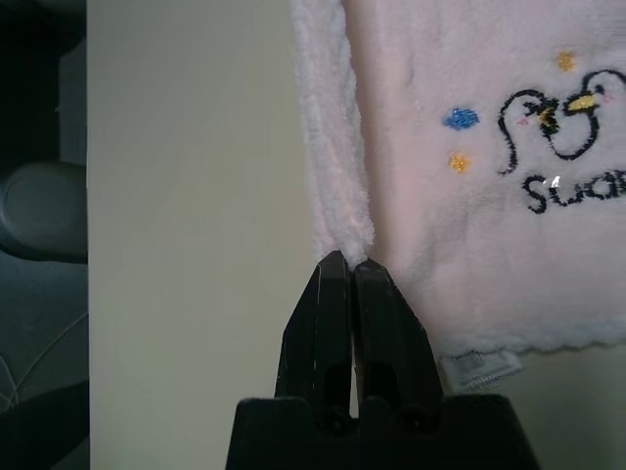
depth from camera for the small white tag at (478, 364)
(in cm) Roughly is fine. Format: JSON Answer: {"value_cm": 13}
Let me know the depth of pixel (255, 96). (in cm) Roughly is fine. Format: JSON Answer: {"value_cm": 16}
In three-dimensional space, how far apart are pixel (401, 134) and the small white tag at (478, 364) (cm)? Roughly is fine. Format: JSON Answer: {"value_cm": 8}
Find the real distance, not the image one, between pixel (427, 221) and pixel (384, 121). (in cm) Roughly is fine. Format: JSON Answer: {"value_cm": 4}
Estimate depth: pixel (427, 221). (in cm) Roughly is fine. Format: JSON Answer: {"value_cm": 13}
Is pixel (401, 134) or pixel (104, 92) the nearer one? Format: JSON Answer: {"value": "pixel (401, 134)"}
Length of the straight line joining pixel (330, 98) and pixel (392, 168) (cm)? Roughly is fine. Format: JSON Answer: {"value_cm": 3}
